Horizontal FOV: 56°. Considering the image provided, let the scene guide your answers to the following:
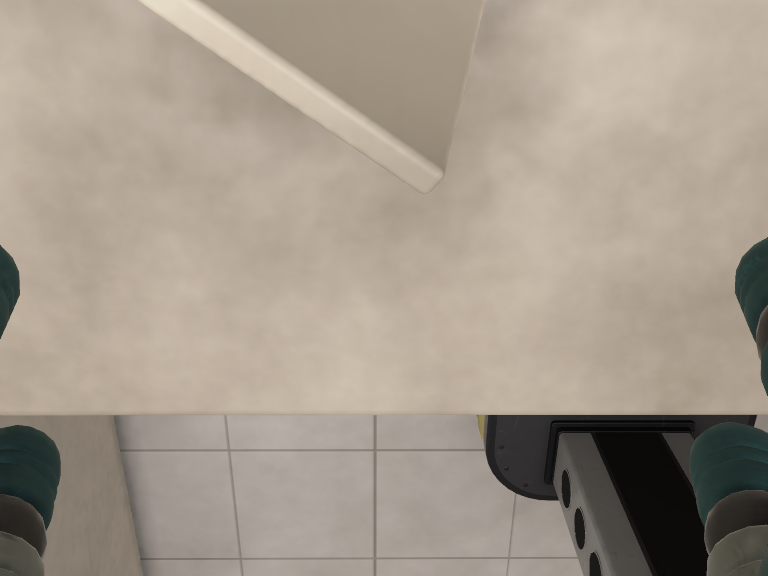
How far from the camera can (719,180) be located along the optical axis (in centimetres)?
30.7

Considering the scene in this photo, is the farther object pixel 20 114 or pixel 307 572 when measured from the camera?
pixel 307 572

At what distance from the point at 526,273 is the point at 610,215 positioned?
44 mm

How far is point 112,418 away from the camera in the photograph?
56.59 inches

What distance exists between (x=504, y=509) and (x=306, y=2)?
1.53 m

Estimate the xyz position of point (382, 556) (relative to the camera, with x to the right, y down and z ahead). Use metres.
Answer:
(-0.003, 0.601, 1.625)

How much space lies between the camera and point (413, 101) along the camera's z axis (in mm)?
164

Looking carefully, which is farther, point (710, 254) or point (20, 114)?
point (710, 254)

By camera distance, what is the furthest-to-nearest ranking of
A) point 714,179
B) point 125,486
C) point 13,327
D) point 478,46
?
point 125,486, point 13,327, point 714,179, point 478,46

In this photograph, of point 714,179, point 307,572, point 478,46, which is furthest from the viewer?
point 307,572

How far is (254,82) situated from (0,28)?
0.321ft

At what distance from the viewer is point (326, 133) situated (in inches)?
11.69

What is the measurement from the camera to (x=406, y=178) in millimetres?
156

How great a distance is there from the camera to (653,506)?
1.01 metres

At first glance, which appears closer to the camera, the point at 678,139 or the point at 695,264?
the point at 678,139

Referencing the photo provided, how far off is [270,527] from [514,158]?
1438mm

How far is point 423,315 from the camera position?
33.4cm

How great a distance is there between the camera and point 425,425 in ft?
4.83

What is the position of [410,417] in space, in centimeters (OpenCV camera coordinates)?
(5.3, 26.1, 146.2)

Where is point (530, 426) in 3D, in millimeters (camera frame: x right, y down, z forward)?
(237, 224, 1174)

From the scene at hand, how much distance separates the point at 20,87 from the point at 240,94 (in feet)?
0.28

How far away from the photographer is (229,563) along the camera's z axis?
162.9cm

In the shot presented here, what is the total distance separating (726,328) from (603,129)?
0.382 ft
